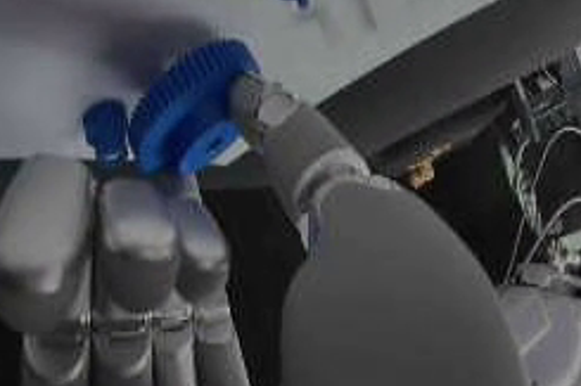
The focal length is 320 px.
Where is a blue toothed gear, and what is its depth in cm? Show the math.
Pixel: (181, 124)
Edge pixels: (139, 165), (250, 55)
Apparent span = sqrt((250 - 139)**2 + (165 - 55)**2) = 156 px
True span ~ 5.4 cm
Depth = focal length * true span / apparent span = 320 * 5.4 / 156 = 11.1 cm
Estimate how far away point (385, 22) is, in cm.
15.9
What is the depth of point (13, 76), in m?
0.093
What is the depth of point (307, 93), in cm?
22.1
